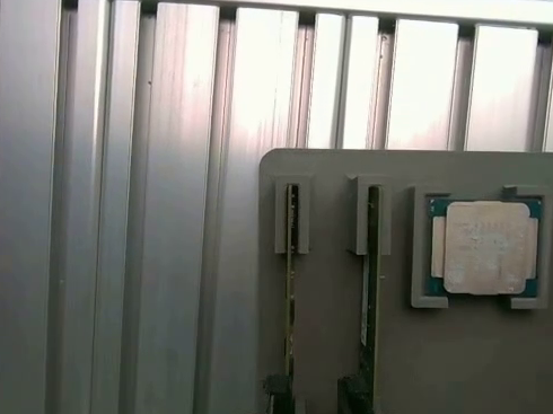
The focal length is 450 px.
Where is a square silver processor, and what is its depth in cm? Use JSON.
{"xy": [484, 239], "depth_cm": 20.5}
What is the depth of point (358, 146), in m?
0.223
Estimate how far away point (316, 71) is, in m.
0.222
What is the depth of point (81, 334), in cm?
23.1
